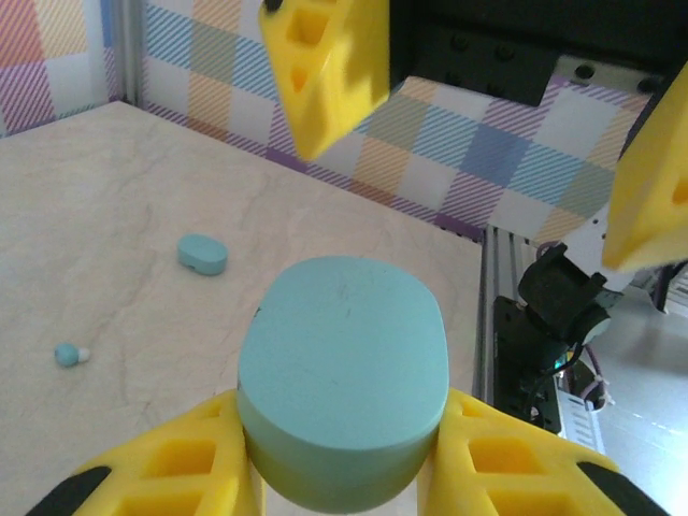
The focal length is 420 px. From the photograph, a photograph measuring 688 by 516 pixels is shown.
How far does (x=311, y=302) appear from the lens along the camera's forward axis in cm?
8.8

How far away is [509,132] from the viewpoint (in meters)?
0.68

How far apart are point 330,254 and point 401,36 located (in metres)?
0.45

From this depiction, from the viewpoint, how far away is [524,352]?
1.570ft

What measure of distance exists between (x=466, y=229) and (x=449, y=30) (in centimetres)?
67.4

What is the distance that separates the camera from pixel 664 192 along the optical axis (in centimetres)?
8.0

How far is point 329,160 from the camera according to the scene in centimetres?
79.5

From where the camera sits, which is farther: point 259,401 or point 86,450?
point 86,450

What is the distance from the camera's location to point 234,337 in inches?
16.94

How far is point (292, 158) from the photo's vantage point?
0.82m

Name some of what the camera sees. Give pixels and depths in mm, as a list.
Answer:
- case (343, 377): 71 mm

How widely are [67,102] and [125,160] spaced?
20.0 cm

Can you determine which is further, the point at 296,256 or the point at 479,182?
the point at 479,182

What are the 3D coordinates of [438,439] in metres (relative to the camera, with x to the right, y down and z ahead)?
(0.017, 0.030, 0.069)

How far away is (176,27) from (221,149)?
0.24 metres

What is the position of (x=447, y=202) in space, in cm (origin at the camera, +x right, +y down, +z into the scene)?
(20.1, -10.4, 77.2)

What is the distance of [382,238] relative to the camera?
64.3 centimetres

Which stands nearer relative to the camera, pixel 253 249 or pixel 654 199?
pixel 654 199
